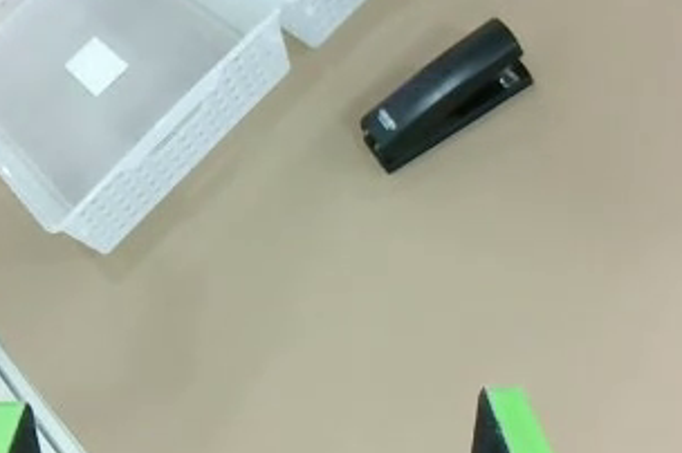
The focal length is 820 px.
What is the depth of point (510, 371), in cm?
45.2
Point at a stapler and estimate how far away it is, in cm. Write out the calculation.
Location: (447, 95)
Edge pixels: (369, 146), (520, 45)
Size in pixels = √((520 − 369)² + (146 − 45)²) = 182 px
Real size ≈ 11.6 cm
Distance from the camera = focal length × real size / size in pixels = 820 × 11.6 / 182 = 52.3 cm
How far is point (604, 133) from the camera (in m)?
0.495
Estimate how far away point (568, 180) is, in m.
0.489
